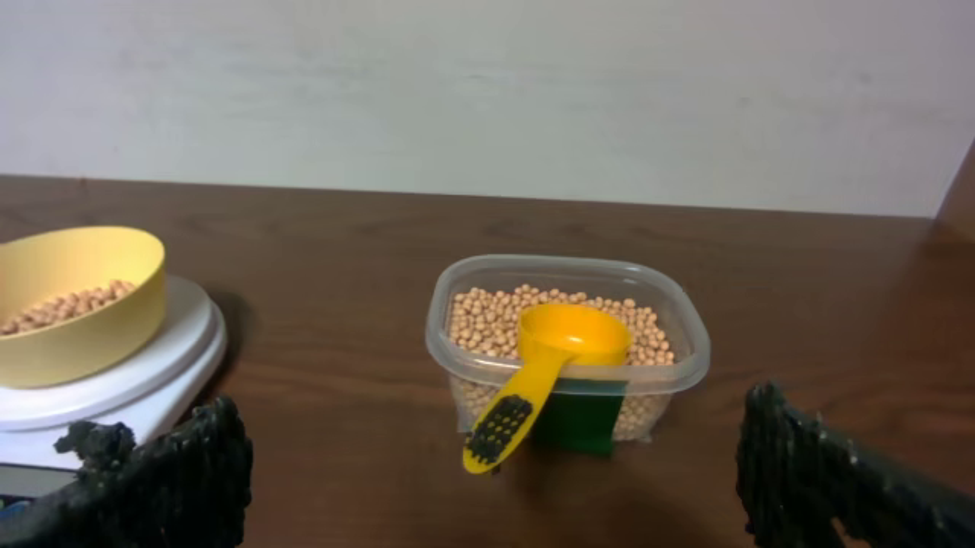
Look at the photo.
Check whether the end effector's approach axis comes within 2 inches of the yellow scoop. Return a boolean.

false

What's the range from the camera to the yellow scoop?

12.4 inches

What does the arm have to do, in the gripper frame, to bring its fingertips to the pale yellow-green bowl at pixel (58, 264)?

left: 11.3 inches / down: 2.4 inches / forward: 8.9 inches

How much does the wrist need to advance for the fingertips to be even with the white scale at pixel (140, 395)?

6.3 inches

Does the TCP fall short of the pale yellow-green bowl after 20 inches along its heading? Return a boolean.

false

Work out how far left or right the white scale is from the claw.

left: 8.0 inches

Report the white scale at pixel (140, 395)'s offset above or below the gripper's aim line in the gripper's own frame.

down: 4.5 inches

